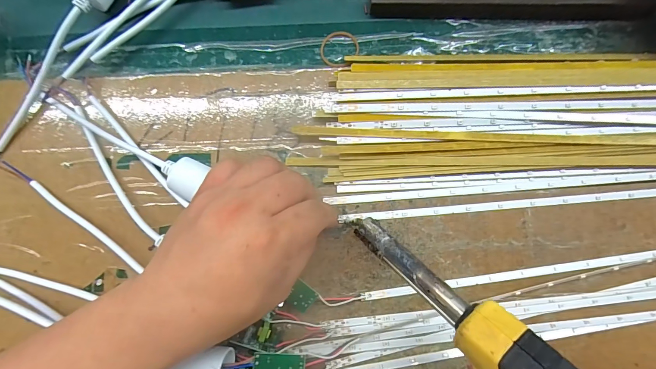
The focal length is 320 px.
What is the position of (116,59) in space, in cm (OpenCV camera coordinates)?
(-18.0, -10.6, 26.9)

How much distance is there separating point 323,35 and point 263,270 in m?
0.20

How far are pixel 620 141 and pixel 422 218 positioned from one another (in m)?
0.16

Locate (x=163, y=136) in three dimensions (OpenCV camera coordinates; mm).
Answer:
(-135, -39, 259)

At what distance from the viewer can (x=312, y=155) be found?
0.26 meters

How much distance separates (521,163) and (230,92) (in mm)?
237

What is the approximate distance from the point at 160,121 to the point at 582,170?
33.8 centimetres

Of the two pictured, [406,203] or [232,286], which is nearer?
[232,286]

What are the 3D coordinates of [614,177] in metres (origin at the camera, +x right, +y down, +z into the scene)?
(0.222, -0.005, 0.245)

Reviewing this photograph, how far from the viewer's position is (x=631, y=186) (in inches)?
9.70

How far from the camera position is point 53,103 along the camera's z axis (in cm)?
25.3

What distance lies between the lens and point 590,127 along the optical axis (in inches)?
9.53

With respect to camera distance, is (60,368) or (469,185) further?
(469,185)

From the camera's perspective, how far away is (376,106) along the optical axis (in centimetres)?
24.1

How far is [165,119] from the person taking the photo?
0.26 meters

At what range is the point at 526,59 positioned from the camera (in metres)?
0.25

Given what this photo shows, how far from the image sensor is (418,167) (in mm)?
246

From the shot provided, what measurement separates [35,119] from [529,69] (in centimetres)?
39.2

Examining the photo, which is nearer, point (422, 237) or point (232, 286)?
point (232, 286)

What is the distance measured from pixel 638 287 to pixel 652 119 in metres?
0.13

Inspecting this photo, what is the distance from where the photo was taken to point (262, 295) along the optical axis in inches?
6.88
